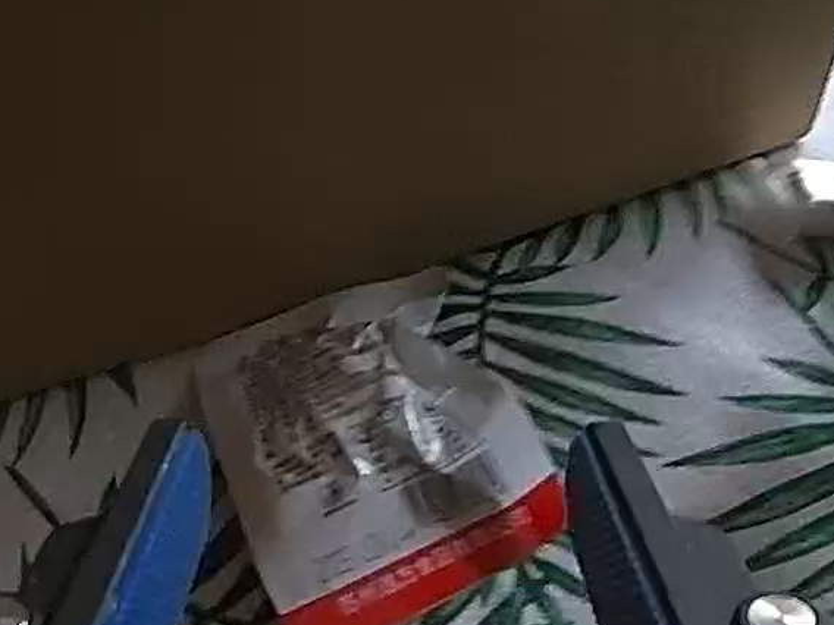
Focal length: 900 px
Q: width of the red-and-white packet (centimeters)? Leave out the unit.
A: 6
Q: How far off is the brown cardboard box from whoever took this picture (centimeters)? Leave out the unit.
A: 15
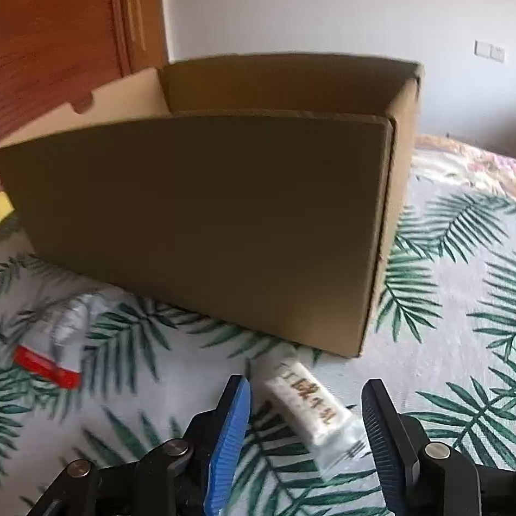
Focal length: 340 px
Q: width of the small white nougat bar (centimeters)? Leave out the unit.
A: 2
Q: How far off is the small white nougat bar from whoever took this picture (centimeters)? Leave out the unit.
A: 14
